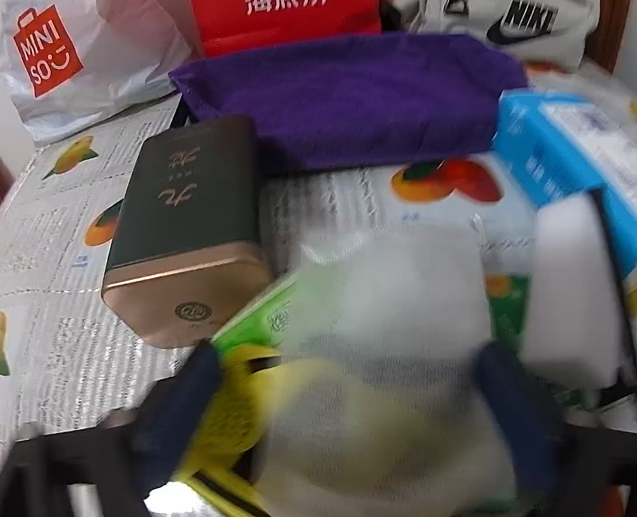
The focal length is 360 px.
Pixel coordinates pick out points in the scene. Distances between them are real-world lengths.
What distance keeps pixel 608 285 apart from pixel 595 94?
40.0 cm

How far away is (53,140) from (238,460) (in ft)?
1.570

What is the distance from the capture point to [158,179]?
177 mm

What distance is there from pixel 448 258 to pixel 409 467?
0.241ft

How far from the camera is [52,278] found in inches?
8.84

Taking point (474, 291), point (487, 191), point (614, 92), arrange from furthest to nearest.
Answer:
point (614, 92)
point (487, 191)
point (474, 291)

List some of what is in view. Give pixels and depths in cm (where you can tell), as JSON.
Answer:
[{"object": "purple towel", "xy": [355, 105], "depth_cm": 31.4}, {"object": "green packet", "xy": [268, 309], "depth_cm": 12.6}, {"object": "white Miniso bag", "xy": [63, 12]}, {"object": "soft white pouch", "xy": [390, 338], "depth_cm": 10.8}, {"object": "dark green tin", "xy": [186, 228], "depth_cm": 15.2}]

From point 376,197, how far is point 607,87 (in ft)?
1.514

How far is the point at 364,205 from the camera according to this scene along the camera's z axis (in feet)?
0.777

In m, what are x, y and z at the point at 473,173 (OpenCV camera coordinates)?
(0.117, -0.064, 0.247)

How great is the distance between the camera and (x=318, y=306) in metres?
0.117

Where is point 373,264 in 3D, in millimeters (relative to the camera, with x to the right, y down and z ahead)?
(19, 2, 123)

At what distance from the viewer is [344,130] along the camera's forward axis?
0.770 ft

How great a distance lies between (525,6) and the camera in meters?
0.322

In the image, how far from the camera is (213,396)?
0.321ft

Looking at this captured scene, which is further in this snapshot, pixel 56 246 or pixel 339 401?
pixel 56 246

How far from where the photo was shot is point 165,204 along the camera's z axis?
163 mm

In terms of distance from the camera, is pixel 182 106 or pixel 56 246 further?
pixel 182 106
